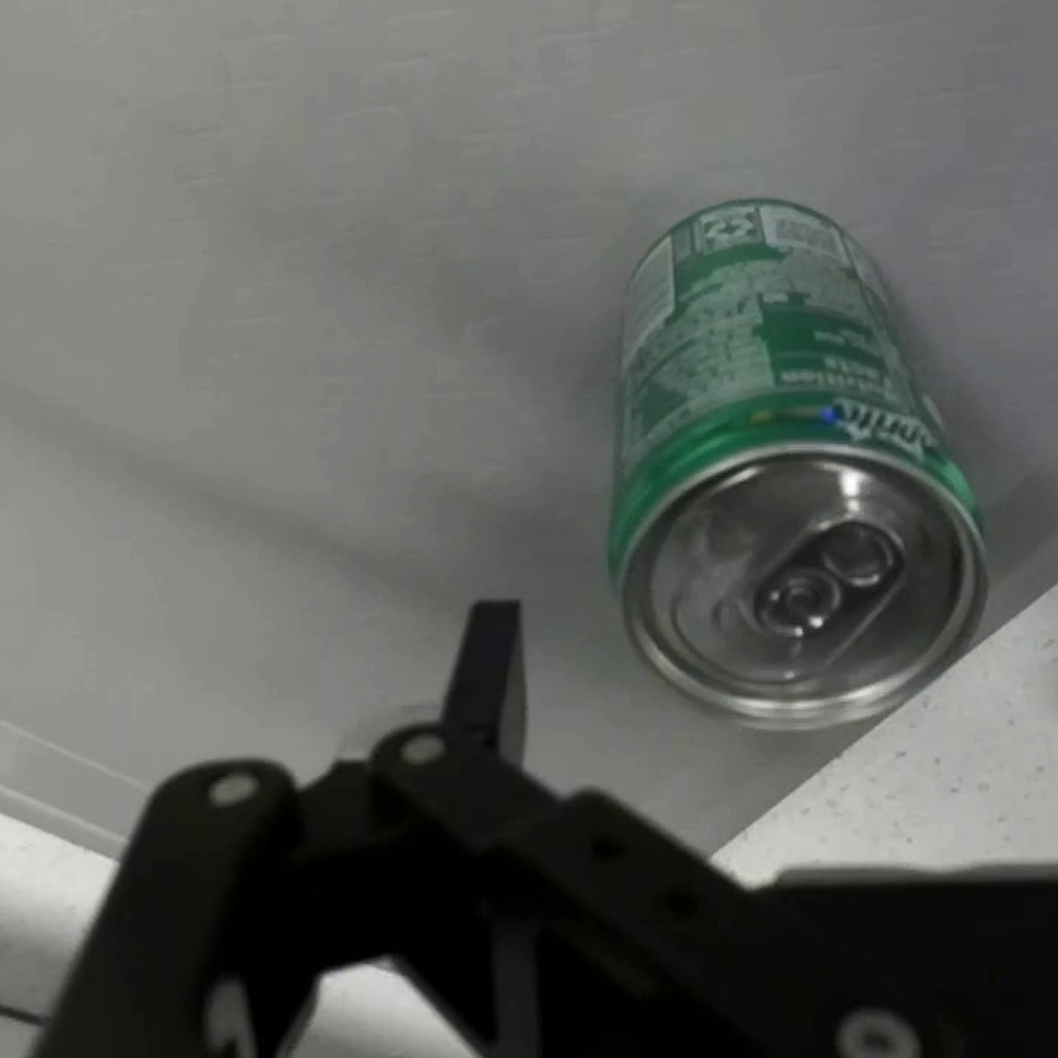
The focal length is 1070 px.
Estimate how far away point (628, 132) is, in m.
0.221
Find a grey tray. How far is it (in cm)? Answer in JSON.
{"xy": [140, 321], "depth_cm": 24.9}
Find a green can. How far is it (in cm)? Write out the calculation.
Pixel: (794, 531)
Edge pixels: (608, 539), (931, 401)
Size in pixels = √((931 − 608)² + (539 − 401)²) = 351 px
Real size ≈ 5.3 cm
Distance from the camera = focal length × real size ÷ size in pixels = 1070 × 5.3 ÷ 351 = 16.2 cm
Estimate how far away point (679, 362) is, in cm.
17.4
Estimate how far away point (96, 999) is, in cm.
8.0
